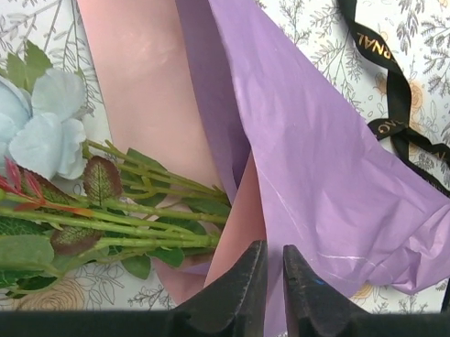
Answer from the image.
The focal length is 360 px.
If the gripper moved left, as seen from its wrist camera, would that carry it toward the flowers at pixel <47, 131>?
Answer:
yes
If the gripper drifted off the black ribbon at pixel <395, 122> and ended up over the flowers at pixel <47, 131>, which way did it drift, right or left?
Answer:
left
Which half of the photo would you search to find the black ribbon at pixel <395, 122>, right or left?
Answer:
right
